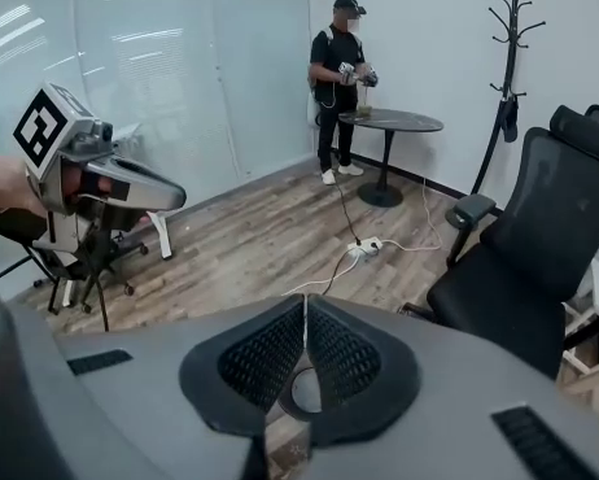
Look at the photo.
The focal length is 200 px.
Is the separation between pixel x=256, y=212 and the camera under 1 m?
No.
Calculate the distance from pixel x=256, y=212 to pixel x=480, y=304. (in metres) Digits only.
1.553
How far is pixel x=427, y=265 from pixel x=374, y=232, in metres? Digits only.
0.431
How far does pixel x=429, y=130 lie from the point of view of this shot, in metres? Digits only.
0.930
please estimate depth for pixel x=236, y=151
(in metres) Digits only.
1.762
